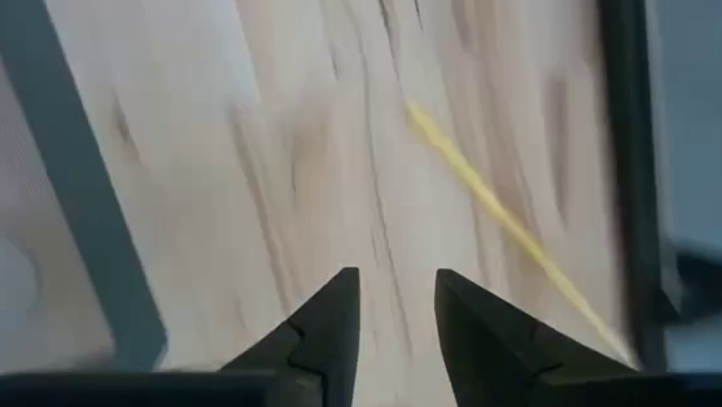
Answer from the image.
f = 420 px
From this vantage point, how far off is the point at (47, 57) in inches? Answer in a sentence.
Its depth is about 8.1 inches.
How far does the camera sit from the point at (433, 249) in inches? Tell me briefly.
About 10.8 inches from the camera.
Give an estimate of the distance between the point at (430, 81) and the thin yellow stick seen at (512, 231). In inches, please. Tell me briefly.
Best guess: 4.6 inches.
depth from camera for the thin yellow stick seen at (512, 231)
In inches, please. Answer in a sentence.
The camera is 11.4 inches from the thin yellow stick seen at (512, 231).
